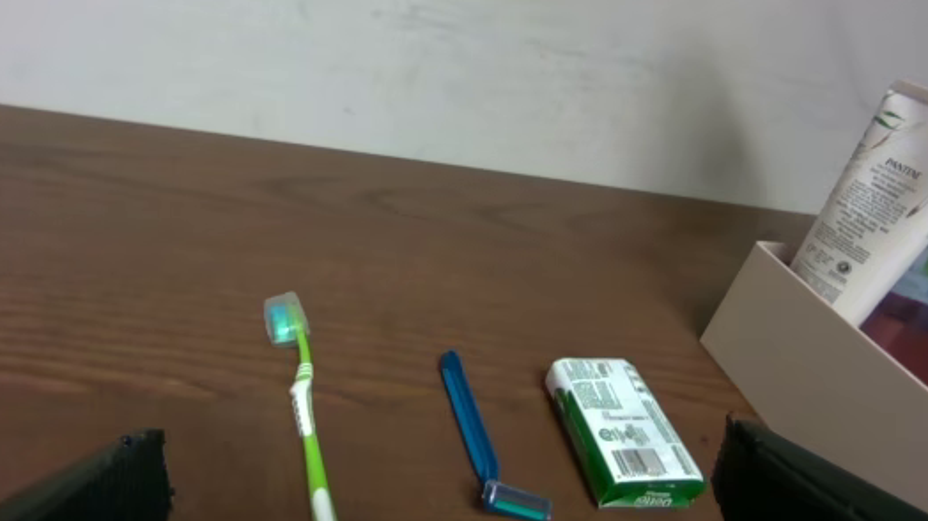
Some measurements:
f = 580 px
approx. length of the green packet at pixel 633,456: 0.085 m
